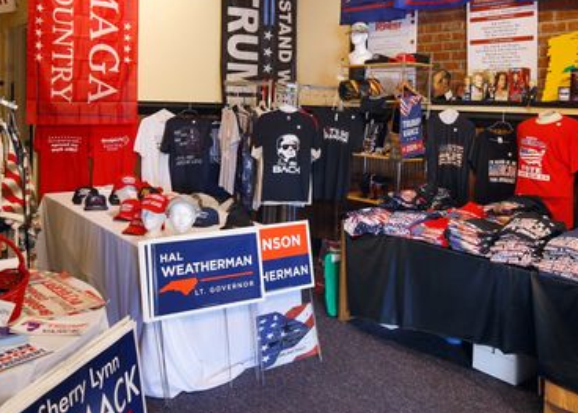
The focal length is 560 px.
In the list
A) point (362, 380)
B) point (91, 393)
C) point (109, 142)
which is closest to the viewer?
point (91, 393)

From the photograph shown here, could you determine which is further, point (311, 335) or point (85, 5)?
point (85, 5)

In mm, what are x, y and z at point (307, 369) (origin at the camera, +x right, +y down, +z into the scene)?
(93, 824, 3039)

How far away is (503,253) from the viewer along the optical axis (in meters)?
2.77

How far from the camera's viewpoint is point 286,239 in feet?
9.13

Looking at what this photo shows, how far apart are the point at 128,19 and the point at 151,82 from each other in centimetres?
55

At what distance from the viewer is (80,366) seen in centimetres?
141

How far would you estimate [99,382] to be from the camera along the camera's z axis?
4.89 ft

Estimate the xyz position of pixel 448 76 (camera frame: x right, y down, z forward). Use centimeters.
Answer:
(111, -92, 380)

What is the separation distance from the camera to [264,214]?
14.3 feet

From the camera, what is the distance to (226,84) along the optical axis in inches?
190

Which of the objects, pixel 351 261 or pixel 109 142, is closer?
pixel 351 261

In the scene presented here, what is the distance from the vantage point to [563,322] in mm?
2530

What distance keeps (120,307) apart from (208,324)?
0.42 metres

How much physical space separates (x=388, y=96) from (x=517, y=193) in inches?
45.3

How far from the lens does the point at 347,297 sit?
3608 mm

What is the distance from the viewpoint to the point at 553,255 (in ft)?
8.56

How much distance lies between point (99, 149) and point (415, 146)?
7.74 ft

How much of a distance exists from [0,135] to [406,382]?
7.90ft

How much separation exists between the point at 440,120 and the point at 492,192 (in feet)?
1.85

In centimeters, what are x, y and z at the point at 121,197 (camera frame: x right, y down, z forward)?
(-96, -7, 323)

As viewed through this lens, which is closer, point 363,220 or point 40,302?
point 40,302

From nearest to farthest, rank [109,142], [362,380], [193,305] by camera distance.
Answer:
[193,305]
[362,380]
[109,142]
